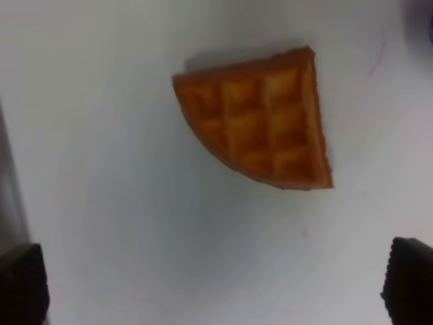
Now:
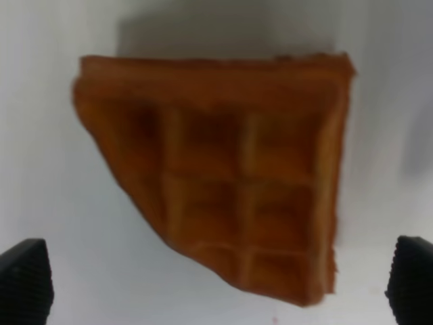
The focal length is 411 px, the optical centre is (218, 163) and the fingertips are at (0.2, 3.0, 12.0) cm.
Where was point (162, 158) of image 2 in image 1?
[222, 109]
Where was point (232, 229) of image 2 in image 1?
[264, 145]
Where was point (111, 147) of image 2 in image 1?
[195, 110]
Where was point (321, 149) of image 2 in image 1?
[303, 87]
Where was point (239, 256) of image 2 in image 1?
[270, 159]
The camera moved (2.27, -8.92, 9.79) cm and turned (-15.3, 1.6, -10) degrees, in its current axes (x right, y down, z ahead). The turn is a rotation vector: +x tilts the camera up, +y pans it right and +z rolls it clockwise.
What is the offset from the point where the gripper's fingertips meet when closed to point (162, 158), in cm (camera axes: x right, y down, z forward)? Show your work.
Same point in image 1: (222, 109)
Lens distortion: small
With the camera's turn undone = (222, 109) rotated by (15.3, -1.6, 10) degrees = (230, -8)
Disparity in y = -8 - 158 = -166 px
Pixels from centre = -8 - 163 = -171 px
Depth = (focal length × move down - pixels from centre × move ahead) / disparity = (411 × (-8.92) - (-171) × 9.79) / (-166) = (-3666.12 - (-1674.09)) / (-166) = -1992.03 / (-166) = 12.0 cm
Right of the camera = (x - centre x) × depth / focal length = (162 - 218) × 12.0 / 411 = -1.6 cm
Down from the camera = (y - centre y) × depth / focal length = (158 - 163) × 12.0 / 411 = -0.1 cm
Offset = (right, down, depth) - fingertips = (-1.6, -0.1, 12.0) - (0.2, 3.0, 12.0) = (-1.8, -3.1, 0.0) cm
If I closed now, would that point be between the fingertips? no
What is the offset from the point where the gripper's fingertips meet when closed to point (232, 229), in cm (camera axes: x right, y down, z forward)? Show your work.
Same point in image 1: (264, 145)
Lens distortion: small
With the camera's turn undone = (264, 145) rotated by (15.3, -1.6, 10) degrees = (267, 40)
Disparity in y = 40 - 229 = -189 px
Pixels from centre = 40 - 163 = -123 px
Depth = (focal length × move down - pixels from centre × move ahead) / disparity = (411 × (-8.92) - (-123) × 9.79) / (-189) = (-3666.12 - (-1204.17)) / (-189) = -2461.95 / (-189) = 13.0 cm
Right of the camera = (x - centre x) × depth / focal length = (232 - 218) × 13.0 / 411 = 0.4 cm
Down from the camera = (y - centre y) × depth / focal length = (229 - 163) × 13.0 / 411 = 2.1 cm
Offset = (right, down, depth) - fingertips = (0.4, 2.1, 13.0) - (0.2, 3.0, 12.0) = (0.2, -0.9, 1.0) cm
If I closed now, would that point be between the fingertips? maybe
